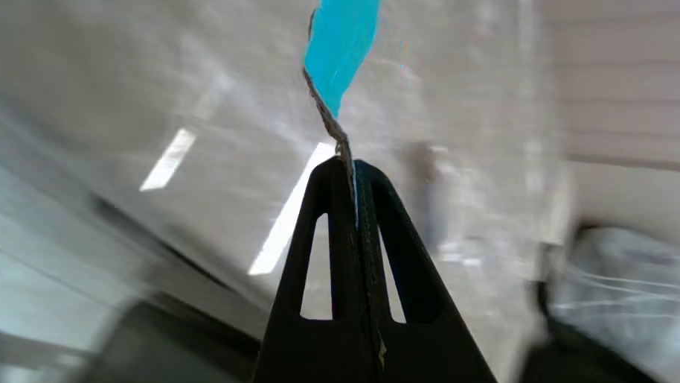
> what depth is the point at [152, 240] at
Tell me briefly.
That's 0.227m.
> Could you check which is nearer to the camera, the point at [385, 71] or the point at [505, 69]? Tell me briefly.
Closer: the point at [385, 71]
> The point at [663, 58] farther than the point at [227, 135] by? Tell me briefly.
Estimated 0.414m.
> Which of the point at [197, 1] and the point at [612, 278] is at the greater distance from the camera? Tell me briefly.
I think the point at [612, 278].
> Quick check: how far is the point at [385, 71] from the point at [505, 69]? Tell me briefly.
Roughly 0.239m.
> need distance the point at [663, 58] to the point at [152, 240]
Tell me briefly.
roughly 0.702m
